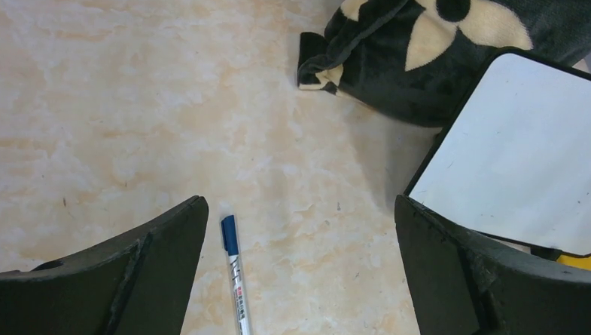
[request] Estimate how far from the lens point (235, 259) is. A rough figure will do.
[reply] 0.34 metres
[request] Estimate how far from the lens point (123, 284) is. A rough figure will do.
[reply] 0.08 metres
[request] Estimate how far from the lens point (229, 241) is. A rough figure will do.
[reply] 0.34 metres
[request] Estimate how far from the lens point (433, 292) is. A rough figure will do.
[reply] 0.11 metres
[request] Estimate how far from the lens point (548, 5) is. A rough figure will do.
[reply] 0.29 metres
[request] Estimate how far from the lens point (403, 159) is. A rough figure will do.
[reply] 0.45 metres
